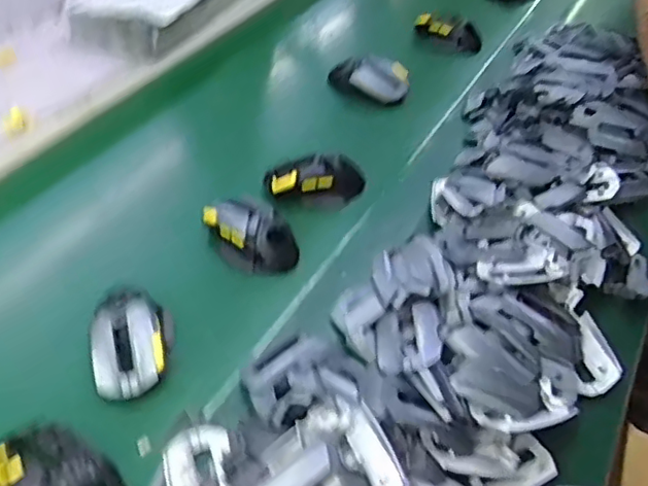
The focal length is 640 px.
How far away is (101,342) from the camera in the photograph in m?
0.543

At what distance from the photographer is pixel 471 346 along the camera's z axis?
0.541m

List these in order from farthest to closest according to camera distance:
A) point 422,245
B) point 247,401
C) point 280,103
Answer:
1. point 280,103
2. point 422,245
3. point 247,401

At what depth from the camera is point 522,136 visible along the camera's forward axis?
0.774 metres

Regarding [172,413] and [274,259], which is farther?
[172,413]

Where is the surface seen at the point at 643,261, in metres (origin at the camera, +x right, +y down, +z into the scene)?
(0.335, 0.019, 0.678)

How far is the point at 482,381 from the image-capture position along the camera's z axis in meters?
0.519

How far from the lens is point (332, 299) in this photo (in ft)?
1.989

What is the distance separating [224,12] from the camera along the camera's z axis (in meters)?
1.058

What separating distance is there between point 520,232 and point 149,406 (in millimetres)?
774

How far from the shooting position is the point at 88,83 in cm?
87.6

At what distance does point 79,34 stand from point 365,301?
63.7cm

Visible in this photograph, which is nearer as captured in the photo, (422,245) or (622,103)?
(422,245)

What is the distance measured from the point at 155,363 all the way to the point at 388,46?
1.275 meters

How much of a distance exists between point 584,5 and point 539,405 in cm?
109.5

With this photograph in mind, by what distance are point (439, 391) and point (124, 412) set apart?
0.786m

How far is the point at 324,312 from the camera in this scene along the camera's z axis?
60.2cm

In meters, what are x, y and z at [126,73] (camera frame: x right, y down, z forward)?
(-0.283, -0.242, 0.905)

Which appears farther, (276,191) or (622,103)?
(622,103)

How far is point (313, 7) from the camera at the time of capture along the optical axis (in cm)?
167.5

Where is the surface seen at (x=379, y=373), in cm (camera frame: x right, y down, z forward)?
(4.6, 10.8, 52.8)

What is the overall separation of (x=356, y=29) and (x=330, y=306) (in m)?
1.219

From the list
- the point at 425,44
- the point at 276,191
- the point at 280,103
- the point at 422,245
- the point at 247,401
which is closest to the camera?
the point at 247,401
